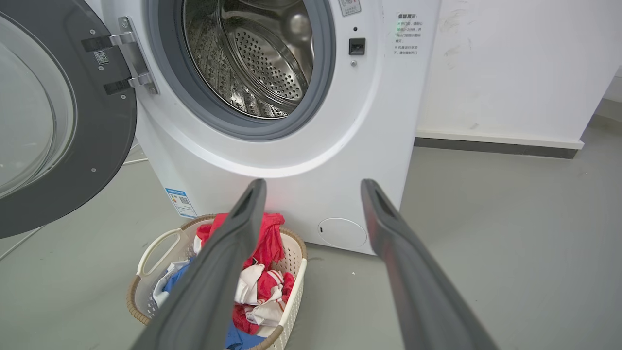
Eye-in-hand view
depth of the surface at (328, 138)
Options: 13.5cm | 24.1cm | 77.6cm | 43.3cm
43.3cm
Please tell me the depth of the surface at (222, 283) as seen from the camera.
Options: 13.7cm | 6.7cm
6.7cm
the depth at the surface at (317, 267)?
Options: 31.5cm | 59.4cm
59.4cm
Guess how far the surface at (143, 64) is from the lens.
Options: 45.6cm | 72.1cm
45.6cm
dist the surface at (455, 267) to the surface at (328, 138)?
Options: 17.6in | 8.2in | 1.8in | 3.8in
17.6in
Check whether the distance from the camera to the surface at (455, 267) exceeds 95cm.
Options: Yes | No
No
